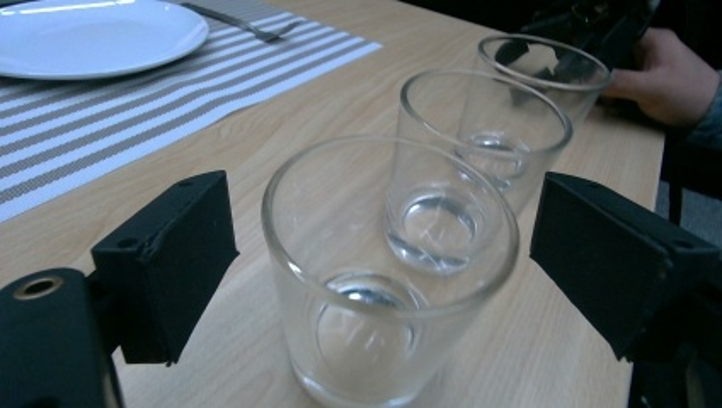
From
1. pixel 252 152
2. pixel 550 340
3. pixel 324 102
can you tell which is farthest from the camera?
pixel 324 102

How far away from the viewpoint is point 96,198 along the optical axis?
8.41 inches

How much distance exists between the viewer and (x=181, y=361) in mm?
154

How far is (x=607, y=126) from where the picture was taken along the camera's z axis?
0.34 metres

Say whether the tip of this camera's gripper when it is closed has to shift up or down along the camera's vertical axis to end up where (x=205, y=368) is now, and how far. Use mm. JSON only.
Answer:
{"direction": "down", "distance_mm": 73}

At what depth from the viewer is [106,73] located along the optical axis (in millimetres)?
285

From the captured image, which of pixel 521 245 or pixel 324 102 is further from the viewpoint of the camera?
pixel 324 102

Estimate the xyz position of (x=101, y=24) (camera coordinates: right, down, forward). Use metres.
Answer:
(-0.269, -0.186, 0.379)

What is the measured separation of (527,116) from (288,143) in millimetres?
164

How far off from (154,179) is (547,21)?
37.4 cm

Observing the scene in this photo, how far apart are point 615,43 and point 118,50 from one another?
438 mm

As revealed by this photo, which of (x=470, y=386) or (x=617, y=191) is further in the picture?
(x=617, y=191)

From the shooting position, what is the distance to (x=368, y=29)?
1.547 ft

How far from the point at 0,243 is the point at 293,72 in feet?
0.84

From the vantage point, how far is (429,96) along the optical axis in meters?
0.18

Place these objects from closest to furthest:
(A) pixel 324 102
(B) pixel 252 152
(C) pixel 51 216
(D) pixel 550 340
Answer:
1. (D) pixel 550 340
2. (C) pixel 51 216
3. (B) pixel 252 152
4. (A) pixel 324 102

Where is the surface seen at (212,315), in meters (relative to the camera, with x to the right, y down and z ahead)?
(-0.069, 0.051, 0.169)

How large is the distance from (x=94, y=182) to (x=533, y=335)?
0.855ft

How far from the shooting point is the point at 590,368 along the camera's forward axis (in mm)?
169

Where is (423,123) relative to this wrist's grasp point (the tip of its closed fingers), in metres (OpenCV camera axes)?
(0.019, -0.027, 0.036)

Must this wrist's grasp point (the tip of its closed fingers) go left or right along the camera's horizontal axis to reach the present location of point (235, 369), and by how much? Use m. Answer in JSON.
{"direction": "left", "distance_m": 0.057}

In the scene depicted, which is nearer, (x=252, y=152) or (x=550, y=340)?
(x=550, y=340)

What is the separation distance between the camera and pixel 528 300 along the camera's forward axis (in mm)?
193

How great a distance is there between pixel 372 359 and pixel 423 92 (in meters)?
0.12

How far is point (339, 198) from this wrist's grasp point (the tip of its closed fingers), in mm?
45

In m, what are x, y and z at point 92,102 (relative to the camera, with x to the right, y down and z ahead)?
(-0.209, -0.079, 0.285)

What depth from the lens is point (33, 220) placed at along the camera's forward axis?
19.7 centimetres
